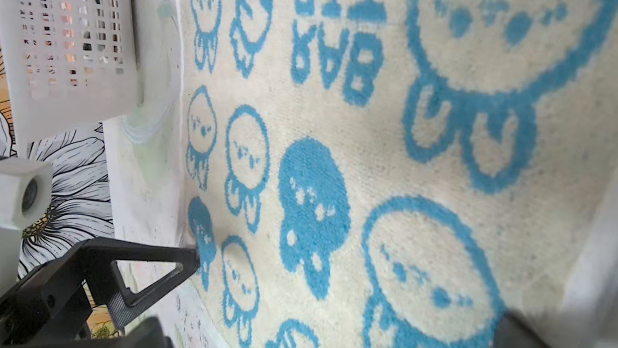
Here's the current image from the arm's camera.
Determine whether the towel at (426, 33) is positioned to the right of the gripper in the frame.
yes
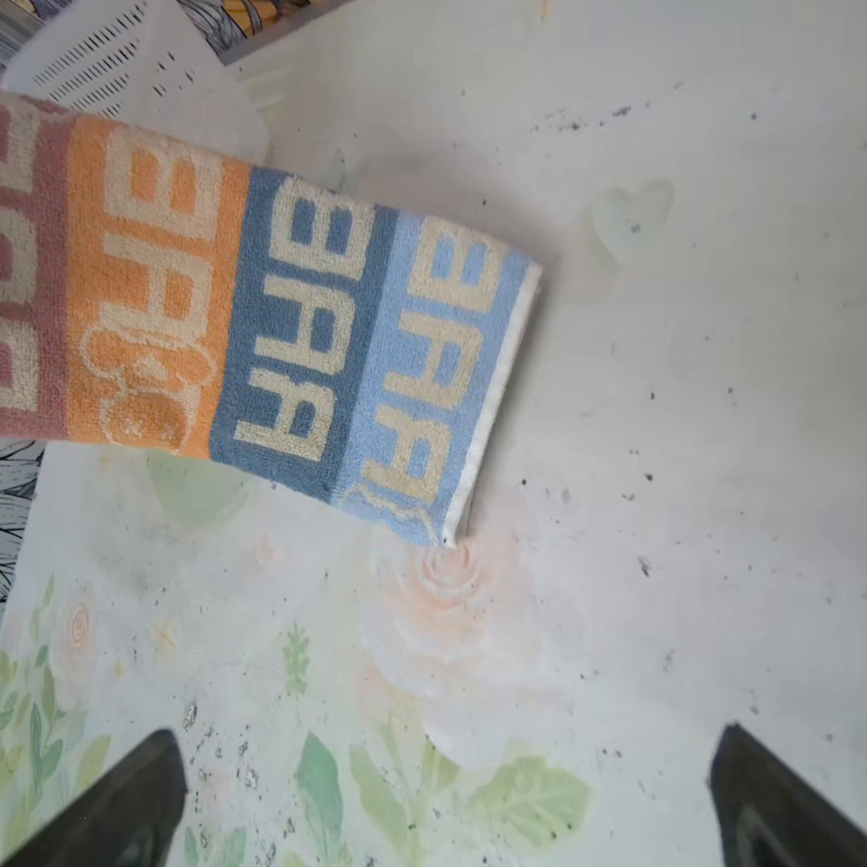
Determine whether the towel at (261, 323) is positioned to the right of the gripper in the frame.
no
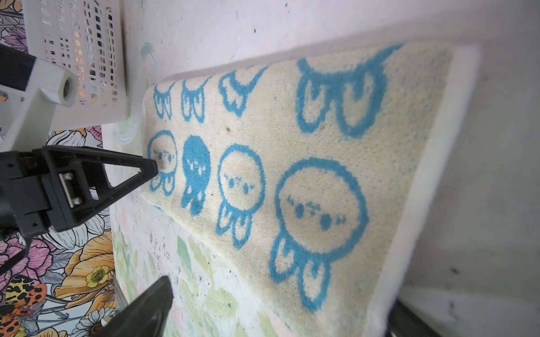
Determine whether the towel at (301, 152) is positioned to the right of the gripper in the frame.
yes
